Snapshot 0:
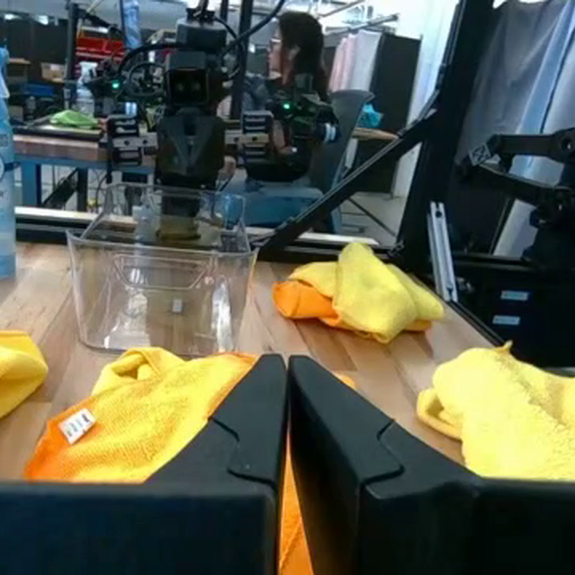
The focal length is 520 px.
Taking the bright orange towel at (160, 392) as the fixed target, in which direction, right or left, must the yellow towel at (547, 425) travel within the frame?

left

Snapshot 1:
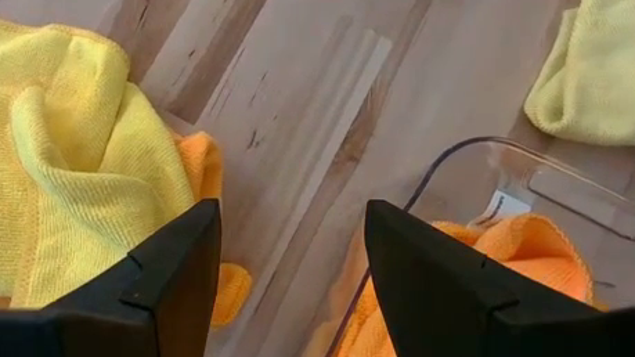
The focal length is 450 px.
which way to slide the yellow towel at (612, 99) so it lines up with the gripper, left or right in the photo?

left

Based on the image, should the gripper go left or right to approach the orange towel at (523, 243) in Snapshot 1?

right

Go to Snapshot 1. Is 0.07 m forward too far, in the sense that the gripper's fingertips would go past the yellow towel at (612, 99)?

no

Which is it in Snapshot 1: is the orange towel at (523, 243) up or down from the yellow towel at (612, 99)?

down

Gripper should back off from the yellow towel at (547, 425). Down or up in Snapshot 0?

up

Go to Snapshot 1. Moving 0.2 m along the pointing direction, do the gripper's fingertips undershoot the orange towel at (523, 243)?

no

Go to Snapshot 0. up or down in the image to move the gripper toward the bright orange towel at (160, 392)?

down

